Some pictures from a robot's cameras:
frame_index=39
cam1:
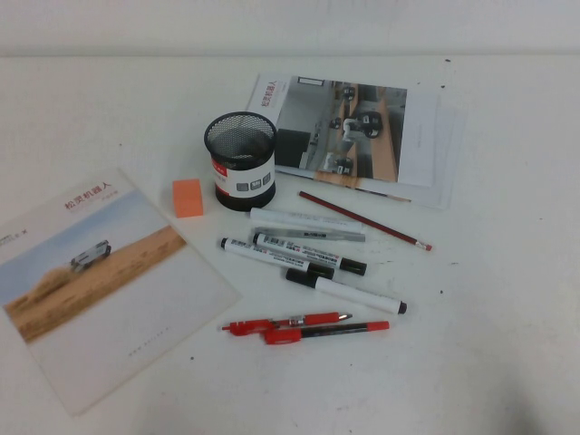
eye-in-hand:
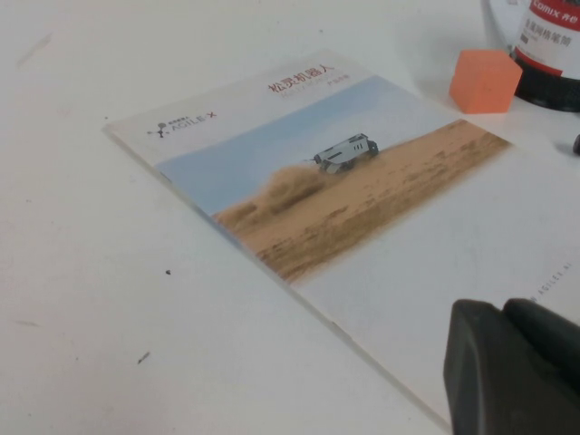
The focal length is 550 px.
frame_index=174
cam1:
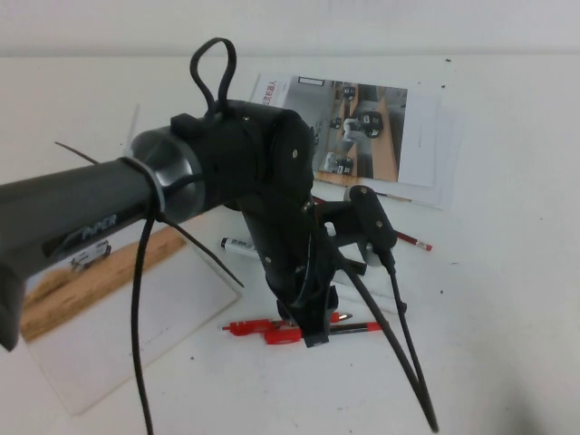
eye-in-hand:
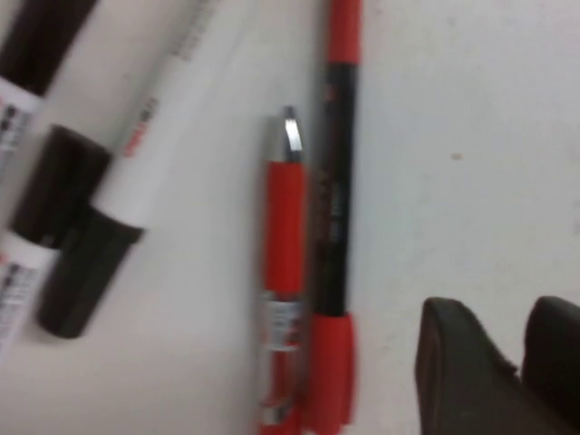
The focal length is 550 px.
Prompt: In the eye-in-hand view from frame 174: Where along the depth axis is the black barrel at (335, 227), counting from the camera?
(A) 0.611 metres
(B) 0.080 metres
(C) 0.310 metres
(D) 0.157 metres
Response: (D)

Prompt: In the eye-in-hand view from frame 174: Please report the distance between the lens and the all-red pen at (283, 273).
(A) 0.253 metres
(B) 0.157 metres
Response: (B)

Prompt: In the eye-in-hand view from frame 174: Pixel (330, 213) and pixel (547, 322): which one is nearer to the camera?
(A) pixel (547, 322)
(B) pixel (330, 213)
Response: (A)

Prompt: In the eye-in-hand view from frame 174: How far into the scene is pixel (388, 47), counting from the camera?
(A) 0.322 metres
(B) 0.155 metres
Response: (B)

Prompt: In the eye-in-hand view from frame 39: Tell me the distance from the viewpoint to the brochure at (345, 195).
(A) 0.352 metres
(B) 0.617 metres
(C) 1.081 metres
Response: (A)

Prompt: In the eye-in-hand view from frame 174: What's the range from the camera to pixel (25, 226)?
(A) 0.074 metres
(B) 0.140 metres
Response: (B)

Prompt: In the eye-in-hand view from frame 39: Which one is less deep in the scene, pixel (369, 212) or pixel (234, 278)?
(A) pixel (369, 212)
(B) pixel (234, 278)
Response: (B)

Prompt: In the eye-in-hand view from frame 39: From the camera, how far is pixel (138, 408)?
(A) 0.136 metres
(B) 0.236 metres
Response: (B)

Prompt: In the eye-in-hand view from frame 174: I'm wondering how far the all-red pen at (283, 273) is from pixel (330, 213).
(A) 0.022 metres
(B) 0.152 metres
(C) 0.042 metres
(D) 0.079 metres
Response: (A)

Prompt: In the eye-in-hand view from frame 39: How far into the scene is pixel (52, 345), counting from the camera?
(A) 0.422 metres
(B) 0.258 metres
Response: (B)

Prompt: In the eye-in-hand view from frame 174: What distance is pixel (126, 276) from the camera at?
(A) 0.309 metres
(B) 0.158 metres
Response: (B)

